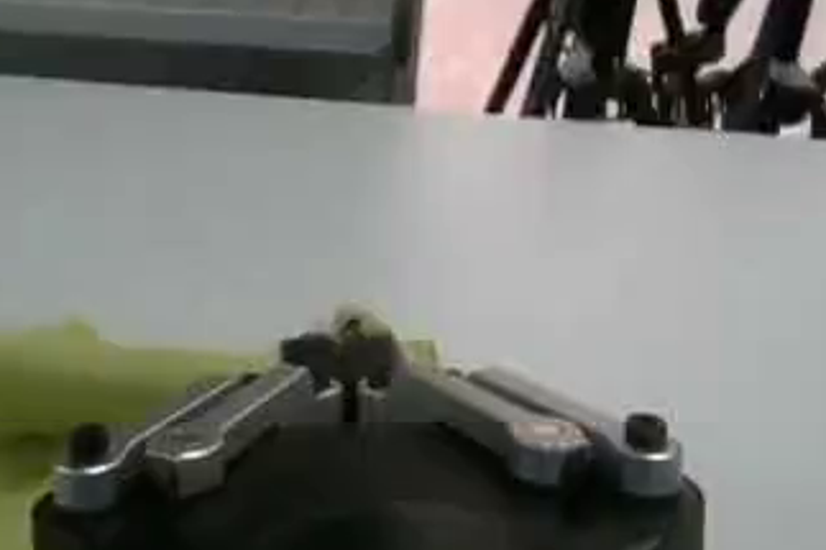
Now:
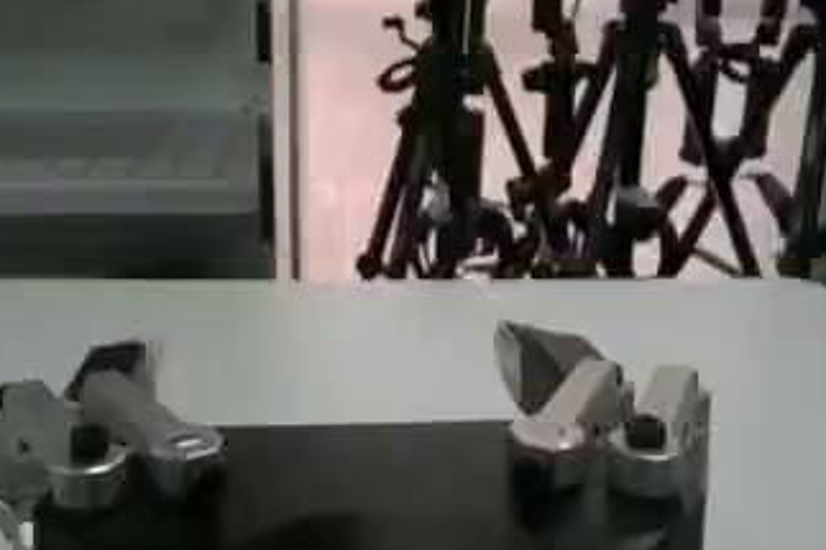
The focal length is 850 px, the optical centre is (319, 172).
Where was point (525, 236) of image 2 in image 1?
[660, 107]
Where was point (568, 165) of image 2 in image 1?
[722, 32]
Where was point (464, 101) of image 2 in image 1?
out of view
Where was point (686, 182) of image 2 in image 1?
out of view
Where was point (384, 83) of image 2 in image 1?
out of view
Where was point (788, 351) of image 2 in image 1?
out of view
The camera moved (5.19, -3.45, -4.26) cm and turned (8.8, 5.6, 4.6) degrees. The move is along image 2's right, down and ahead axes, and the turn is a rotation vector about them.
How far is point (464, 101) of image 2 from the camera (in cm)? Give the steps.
In image 1: out of view, so can't triangulate
Depth by eye ≈ 105.1 cm
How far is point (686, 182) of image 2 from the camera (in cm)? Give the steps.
In image 1: out of view, so can't triangulate
Depth by eye ≈ 129.3 cm
